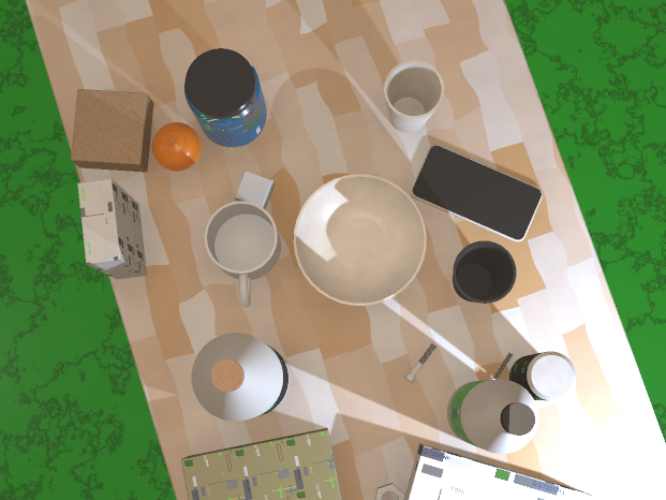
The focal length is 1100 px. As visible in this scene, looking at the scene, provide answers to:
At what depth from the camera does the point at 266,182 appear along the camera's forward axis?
4.332 feet

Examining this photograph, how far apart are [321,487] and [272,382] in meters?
0.216

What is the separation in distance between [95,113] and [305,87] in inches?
10.20

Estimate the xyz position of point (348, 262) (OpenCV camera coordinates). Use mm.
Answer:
(18, 15, 1340)

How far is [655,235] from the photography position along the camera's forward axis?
6.864 ft

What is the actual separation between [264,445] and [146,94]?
44.2 centimetres

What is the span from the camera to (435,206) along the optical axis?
134.5 centimetres

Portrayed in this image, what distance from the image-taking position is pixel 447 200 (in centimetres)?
134.4

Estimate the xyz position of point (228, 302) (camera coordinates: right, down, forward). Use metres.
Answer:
(-0.127, 0.063, 1.339)

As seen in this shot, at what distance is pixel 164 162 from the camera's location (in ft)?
4.323

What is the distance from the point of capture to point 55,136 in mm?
2127

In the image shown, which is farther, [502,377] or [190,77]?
[502,377]

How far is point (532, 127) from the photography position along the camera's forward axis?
1363 mm

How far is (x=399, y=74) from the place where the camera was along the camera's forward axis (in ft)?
4.199

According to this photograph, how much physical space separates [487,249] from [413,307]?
0.129 meters

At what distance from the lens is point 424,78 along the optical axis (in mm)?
1294

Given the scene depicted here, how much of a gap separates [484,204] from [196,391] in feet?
1.486

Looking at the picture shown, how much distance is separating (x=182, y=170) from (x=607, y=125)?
1068 mm

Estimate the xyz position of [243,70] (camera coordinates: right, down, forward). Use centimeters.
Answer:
(-9.9, -20.0, 122.3)
